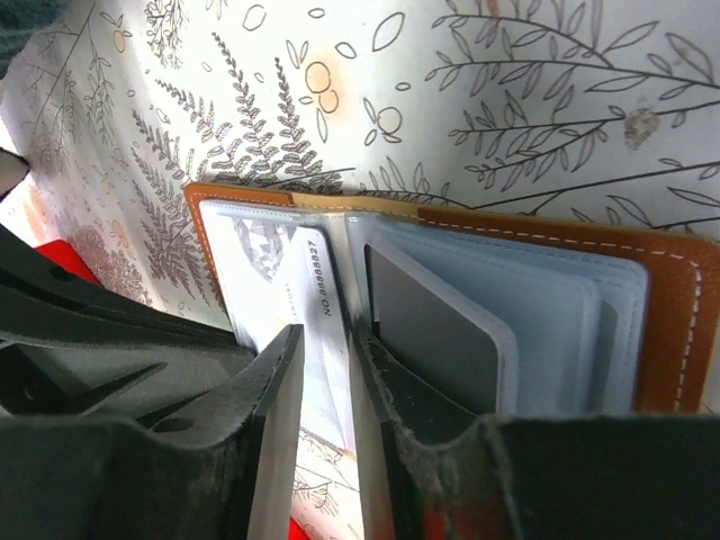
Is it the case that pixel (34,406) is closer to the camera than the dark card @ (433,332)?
No
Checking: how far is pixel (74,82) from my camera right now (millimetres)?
221 millimetres.
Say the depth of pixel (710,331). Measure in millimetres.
Maybe 89 millimetres.
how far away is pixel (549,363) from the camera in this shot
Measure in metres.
Approximately 0.112 metres.
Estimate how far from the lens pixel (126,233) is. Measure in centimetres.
25.1 centimetres, roughly.
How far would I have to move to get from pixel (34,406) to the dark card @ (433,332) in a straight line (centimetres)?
roughly 14.1 centimetres
